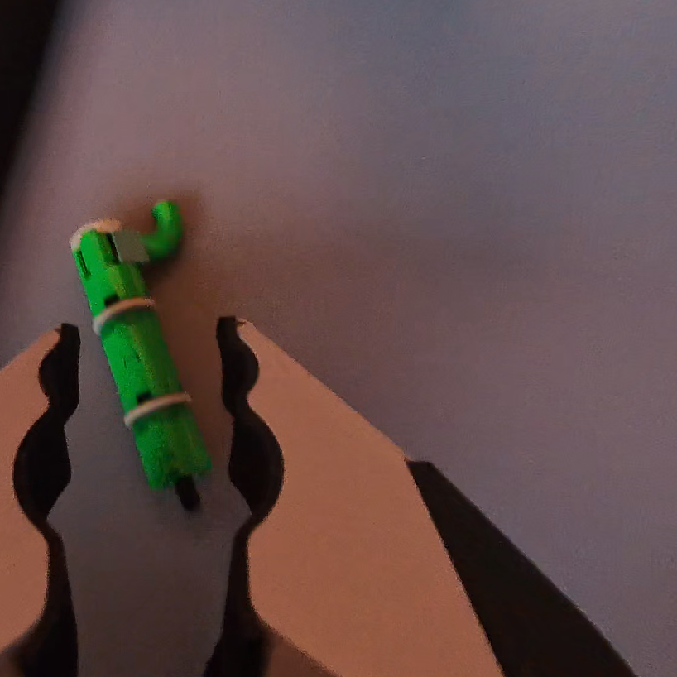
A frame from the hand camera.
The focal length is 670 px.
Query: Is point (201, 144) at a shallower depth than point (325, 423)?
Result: no
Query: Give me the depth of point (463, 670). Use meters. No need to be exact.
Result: around 0.07 metres
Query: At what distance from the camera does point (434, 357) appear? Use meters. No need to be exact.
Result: around 0.19 metres
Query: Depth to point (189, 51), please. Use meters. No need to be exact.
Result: around 0.21 metres
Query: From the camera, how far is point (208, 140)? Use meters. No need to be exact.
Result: around 0.20 metres
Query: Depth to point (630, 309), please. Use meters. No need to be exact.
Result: around 0.20 metres
